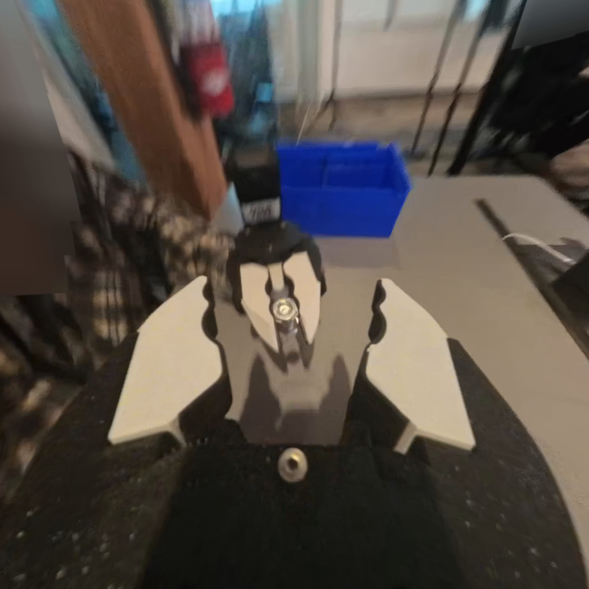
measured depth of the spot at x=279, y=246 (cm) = 25.2
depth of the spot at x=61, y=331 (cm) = 29.3
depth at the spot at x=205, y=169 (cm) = 74.3
